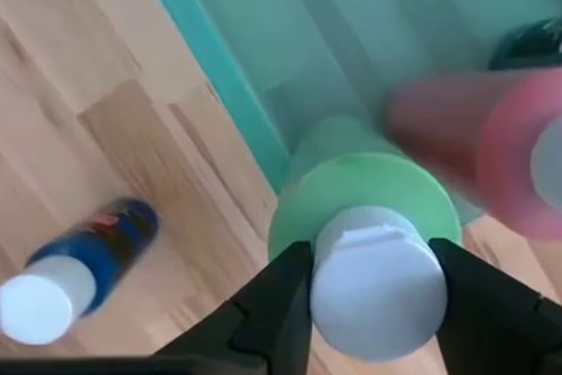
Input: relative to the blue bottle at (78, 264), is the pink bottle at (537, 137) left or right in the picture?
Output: Right.
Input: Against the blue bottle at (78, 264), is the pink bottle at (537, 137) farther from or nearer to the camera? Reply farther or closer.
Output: Closer.
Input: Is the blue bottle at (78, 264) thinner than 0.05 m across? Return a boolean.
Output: True
